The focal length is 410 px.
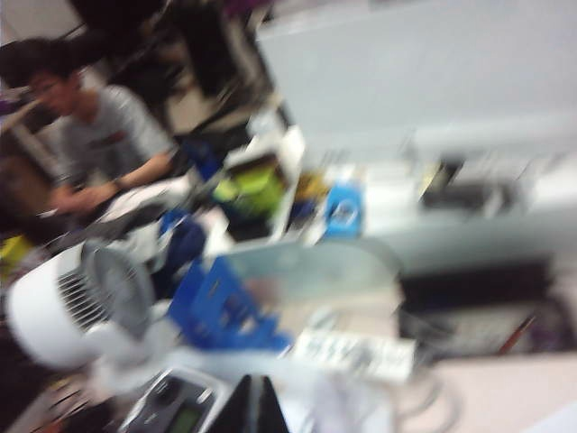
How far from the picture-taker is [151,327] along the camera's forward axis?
75.1cm

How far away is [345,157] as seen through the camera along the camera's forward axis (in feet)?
2.772

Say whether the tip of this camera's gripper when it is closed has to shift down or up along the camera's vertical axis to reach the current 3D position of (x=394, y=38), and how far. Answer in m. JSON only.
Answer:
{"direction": "up", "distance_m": 0.313}

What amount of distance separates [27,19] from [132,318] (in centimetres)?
352.1

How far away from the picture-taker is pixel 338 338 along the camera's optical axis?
672mm

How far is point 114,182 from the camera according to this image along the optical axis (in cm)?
152.7

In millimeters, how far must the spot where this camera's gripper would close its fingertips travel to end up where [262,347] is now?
696

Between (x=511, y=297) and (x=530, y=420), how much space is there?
19.5cm

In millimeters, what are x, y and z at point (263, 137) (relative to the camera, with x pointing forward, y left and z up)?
(992, 79, 194)

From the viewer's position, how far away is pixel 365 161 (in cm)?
83.6

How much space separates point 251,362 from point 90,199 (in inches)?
43.24

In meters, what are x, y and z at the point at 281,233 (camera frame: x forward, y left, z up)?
(0.872, 0.031, -0.033)

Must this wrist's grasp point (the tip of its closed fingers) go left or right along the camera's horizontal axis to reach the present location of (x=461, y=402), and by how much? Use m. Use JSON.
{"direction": "right", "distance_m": 0.242}

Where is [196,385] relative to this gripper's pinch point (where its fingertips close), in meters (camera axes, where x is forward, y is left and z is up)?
(0.511, 0.137, -0.210)

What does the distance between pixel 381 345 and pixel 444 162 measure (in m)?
0.346

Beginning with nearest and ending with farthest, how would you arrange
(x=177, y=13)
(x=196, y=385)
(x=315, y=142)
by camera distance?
1. (x=196, y=385)
2. (x=315, y=142)
3. (x=177, y=13)

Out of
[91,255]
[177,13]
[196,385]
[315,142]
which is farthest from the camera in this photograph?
[177,13]

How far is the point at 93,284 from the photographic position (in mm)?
673

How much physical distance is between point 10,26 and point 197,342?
360.0 cm

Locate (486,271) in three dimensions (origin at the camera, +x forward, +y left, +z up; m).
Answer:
(0.635, -0.294, -0.083)

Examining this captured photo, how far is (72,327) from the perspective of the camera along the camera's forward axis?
2.032ft

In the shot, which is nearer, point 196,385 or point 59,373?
point 196,385

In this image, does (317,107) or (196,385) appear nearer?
(196,385)

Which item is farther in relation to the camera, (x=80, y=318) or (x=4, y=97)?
(x=4, y=97)

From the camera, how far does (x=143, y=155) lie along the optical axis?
169.4cm

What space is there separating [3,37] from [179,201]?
307.8 cm

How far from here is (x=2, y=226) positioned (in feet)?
4.455
